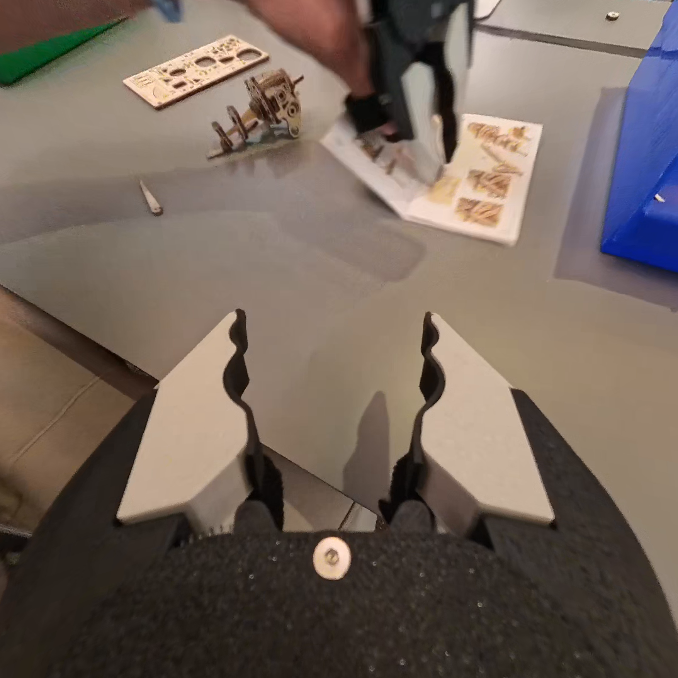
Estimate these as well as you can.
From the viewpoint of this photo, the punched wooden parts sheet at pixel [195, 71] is 39.9 cm away.
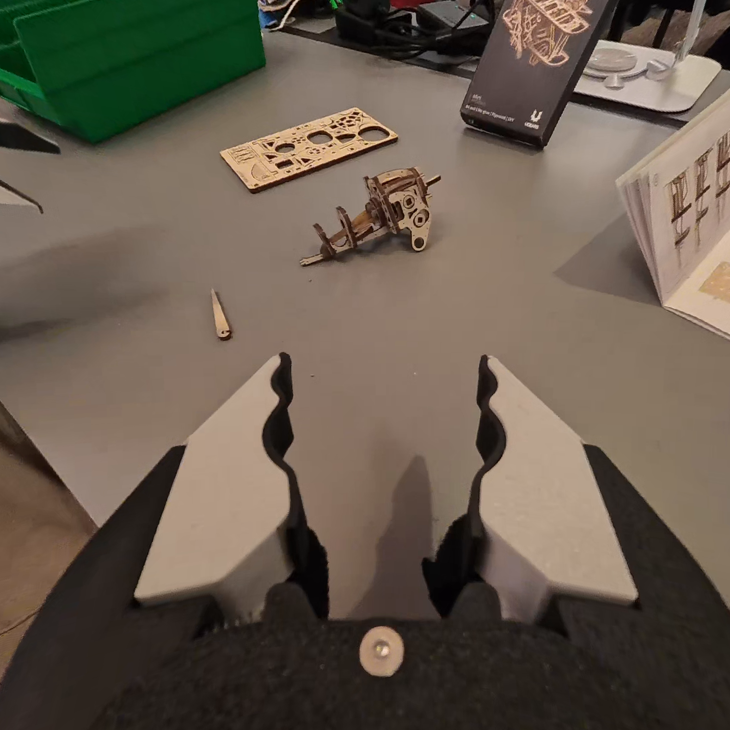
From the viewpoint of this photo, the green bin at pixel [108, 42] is 42.3 cm away.
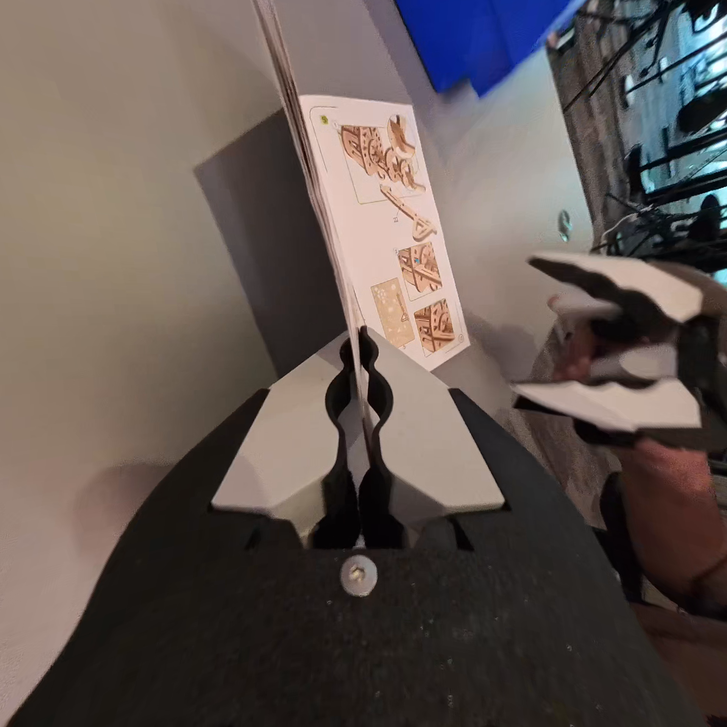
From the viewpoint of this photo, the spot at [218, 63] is 13.2 cm away.
